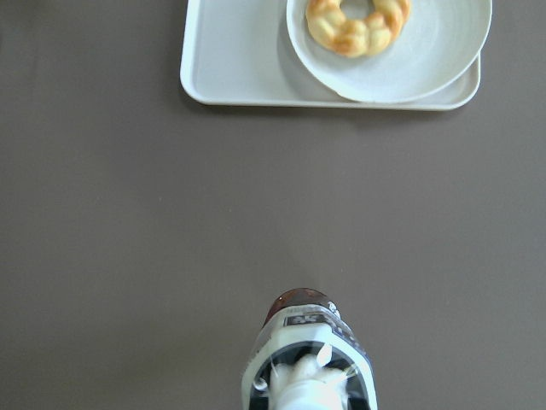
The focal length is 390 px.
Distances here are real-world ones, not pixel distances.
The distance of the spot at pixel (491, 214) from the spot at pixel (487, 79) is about 5 inches.
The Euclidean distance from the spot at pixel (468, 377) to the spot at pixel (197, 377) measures 10 inches.
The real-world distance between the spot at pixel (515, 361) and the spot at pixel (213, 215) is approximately 12 inches.
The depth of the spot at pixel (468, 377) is 14 inches.
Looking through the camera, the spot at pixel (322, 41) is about 16 inches away.
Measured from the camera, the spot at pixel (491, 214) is 15 inches away.
